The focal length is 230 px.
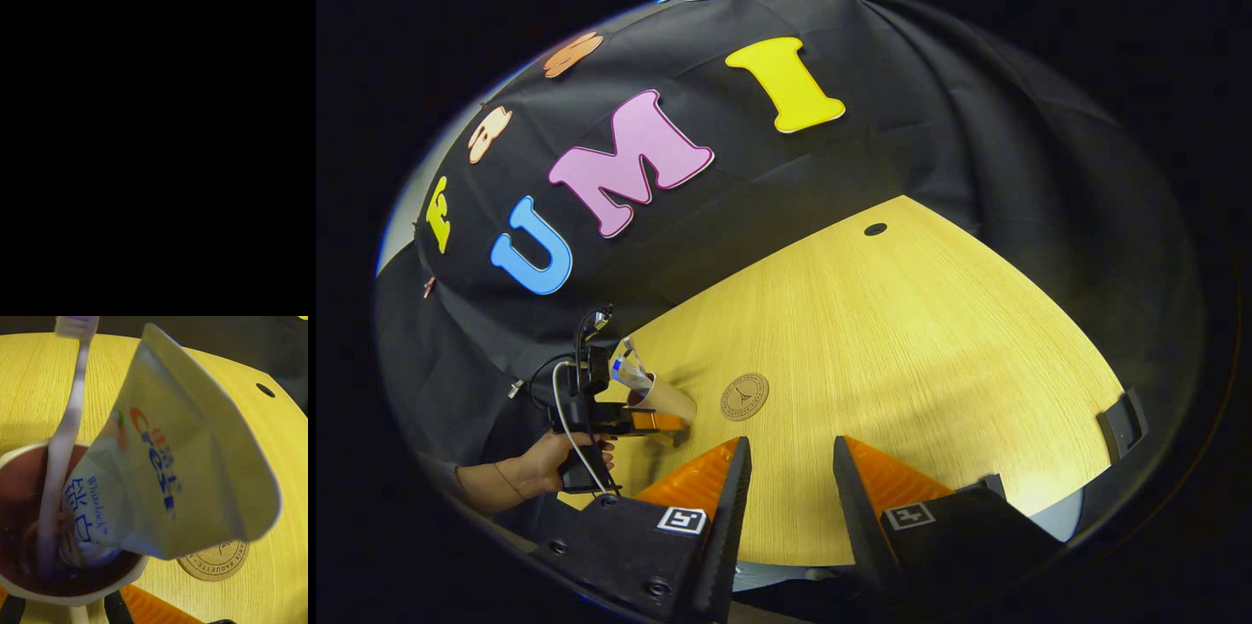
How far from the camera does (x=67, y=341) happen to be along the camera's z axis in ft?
1.14

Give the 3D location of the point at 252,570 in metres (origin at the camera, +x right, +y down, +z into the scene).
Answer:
(0.115, 0.111, 0.206)

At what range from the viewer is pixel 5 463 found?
79 millimetres

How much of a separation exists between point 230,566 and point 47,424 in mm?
252

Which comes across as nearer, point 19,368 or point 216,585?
point 216,585

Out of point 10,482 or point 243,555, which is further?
point 243,555

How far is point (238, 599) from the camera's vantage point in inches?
7.24

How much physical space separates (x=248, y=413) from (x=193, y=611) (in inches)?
13.43

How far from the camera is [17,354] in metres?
0.29

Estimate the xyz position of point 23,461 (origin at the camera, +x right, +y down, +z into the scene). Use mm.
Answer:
(-56, -5, 87)

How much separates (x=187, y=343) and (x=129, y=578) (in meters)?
0.53

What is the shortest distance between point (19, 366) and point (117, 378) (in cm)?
15.3

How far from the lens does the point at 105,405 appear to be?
0.876 feet

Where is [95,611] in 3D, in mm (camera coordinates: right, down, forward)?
(-33, 119, 136)

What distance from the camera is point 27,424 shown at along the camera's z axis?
0.697ft

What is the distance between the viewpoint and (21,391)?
0.24 metres

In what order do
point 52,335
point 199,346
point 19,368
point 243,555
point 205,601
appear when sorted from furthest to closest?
point 199,346, point 52,335, point 19,368, point 243,555, point 205,601

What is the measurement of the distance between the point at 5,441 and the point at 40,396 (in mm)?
90

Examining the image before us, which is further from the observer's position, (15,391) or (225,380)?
(225,380)

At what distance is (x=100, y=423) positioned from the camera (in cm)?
24.8

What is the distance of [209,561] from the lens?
19.5 centimetres

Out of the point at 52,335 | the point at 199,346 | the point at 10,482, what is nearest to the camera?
the point at 10,482

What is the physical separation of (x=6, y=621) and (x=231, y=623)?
0.10 metres
